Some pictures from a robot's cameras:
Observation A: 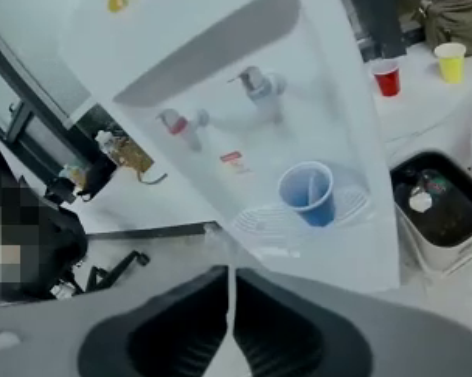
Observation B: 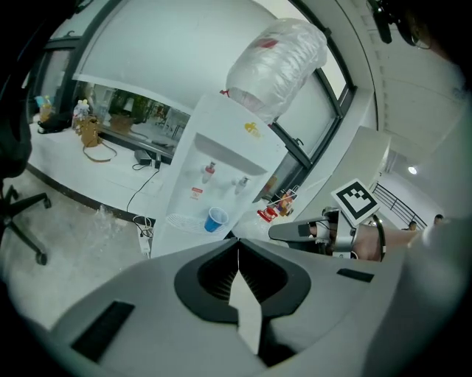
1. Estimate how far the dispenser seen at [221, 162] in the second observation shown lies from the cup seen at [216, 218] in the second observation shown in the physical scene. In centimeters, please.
20.5 centimetres.
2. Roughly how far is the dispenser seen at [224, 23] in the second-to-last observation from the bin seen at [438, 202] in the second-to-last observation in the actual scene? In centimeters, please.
66.5 centimetres.
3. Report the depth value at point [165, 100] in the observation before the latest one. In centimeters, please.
28.7 centimetres.
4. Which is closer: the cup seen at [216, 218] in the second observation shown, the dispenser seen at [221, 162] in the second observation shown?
The dispenser.
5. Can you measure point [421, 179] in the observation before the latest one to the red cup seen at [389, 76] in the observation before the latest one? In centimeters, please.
29.7 centimetres.
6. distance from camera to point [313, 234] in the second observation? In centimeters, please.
15.5 centimetres.
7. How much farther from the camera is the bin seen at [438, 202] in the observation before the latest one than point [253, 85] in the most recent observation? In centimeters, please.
25.4 centimetres.
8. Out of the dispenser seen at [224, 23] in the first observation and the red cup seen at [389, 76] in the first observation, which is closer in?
The dispenser.
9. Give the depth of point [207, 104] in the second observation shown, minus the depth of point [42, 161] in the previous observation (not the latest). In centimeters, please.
-159.5 centimetres.
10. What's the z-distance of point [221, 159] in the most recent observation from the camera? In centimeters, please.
32.1 centimetres.
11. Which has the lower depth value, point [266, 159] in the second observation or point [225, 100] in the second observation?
Point [225, 100] in the second observation.
